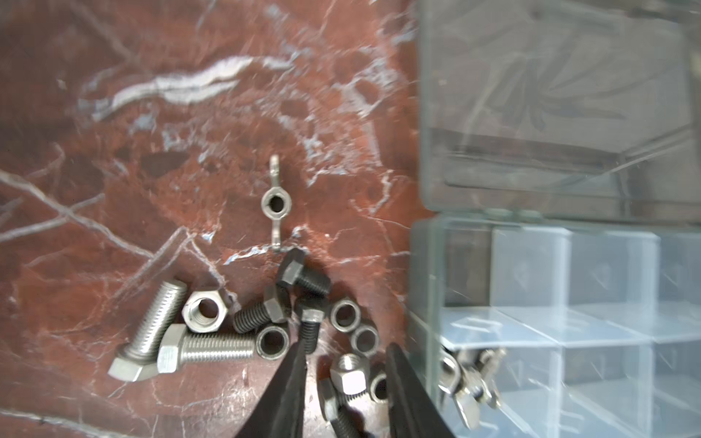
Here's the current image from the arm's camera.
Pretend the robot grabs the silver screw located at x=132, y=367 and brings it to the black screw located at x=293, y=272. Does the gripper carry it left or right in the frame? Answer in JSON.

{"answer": "right"}

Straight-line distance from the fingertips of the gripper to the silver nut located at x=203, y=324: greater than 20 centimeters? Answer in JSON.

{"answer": false}

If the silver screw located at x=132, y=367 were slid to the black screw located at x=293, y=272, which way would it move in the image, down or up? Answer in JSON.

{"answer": "up"}

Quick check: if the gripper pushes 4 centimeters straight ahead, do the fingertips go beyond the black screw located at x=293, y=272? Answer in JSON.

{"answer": false}

